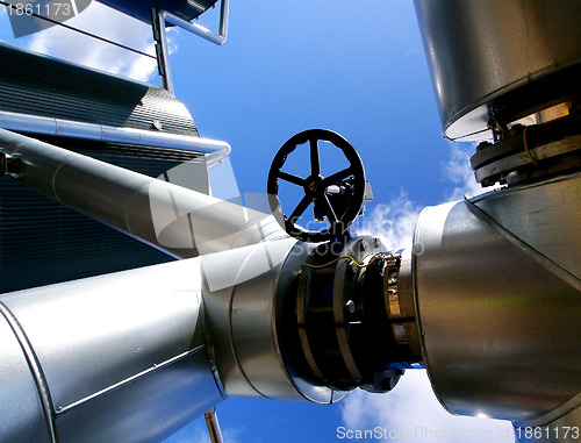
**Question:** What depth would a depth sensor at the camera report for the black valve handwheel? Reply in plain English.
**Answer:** Estimated at 2.19 m.

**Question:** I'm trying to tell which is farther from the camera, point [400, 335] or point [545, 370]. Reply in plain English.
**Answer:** Probably point [400, 335].

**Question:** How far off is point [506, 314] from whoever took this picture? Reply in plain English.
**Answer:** 1.61 m from the camera.

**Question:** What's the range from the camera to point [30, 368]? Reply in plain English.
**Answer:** It's about 1.58 m away.

